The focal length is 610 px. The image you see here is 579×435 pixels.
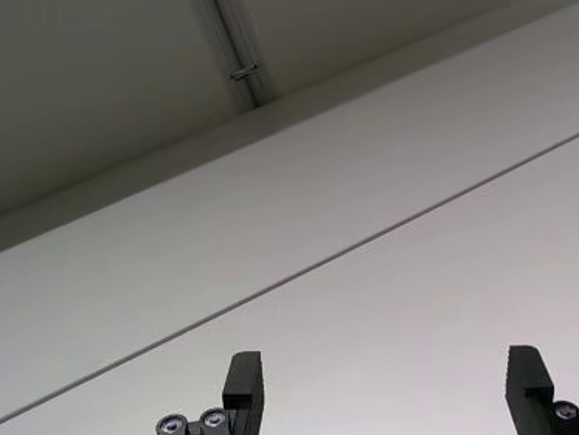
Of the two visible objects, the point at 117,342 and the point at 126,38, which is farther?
the point at 126,38

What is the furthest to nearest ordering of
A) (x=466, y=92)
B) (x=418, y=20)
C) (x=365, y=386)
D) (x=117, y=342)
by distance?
(x=418, y=20) → (x=466, y=92) → (x=117, y=342) → (x=365, y=386)

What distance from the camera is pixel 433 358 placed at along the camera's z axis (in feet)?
1.037

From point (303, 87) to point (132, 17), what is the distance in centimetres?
23.1

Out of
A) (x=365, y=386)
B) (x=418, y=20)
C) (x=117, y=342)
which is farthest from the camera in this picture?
(x=418, y=20)

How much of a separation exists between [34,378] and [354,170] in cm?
29.4

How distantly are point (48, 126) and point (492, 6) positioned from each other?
62.9 cm

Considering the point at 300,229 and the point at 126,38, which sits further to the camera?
the point at 126,38

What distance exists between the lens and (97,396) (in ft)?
1.321

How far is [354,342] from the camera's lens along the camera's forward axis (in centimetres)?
34.9

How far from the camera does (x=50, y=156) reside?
0.793 m

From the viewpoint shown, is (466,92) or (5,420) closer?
(5,420)

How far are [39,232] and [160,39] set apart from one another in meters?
0.281

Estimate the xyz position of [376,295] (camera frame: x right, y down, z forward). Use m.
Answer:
(0.054, 0.048, 0.379)

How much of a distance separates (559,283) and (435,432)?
116 mm

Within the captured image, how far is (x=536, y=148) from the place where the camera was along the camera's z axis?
467 mm

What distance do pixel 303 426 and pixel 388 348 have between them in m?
0.062

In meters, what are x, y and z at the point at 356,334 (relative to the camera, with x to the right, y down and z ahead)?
(0.039, 0.067, 0.353)

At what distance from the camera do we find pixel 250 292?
17.20 inches

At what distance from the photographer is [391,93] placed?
2.219 ft

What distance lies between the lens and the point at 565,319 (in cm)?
30.5

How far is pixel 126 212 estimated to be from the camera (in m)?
0.645

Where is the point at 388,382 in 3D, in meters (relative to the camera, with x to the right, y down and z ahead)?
(0.051, 0.084, 0.313)
